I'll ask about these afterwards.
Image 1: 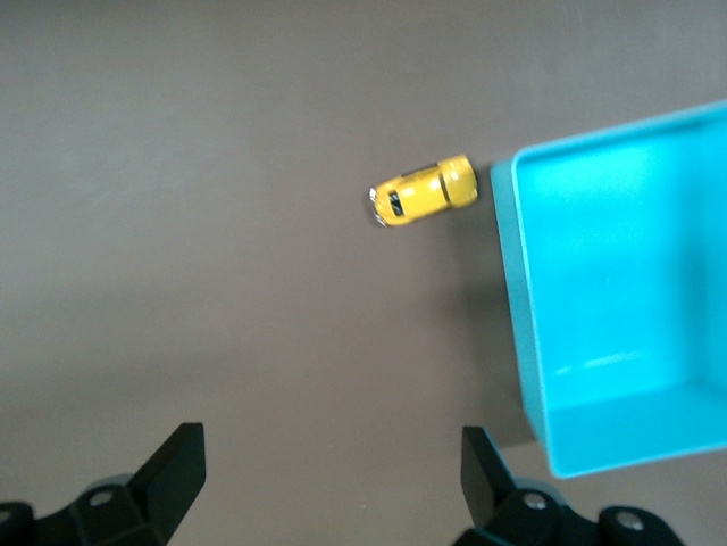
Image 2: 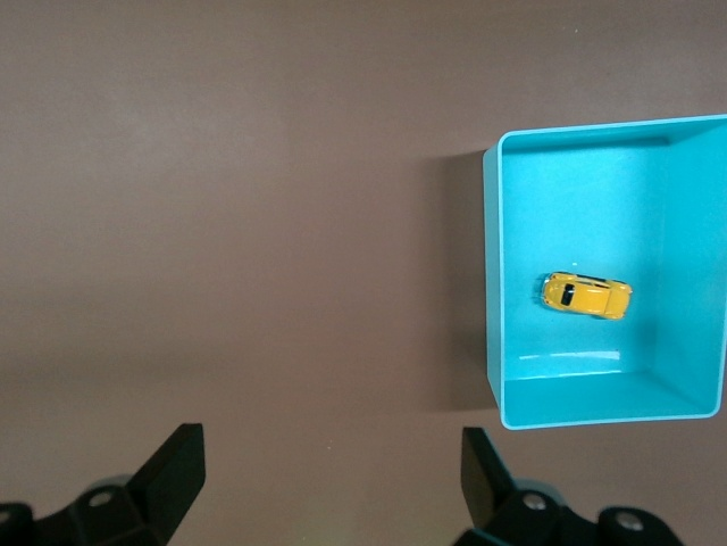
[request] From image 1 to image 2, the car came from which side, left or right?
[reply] Left
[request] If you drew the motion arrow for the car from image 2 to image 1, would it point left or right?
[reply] Left
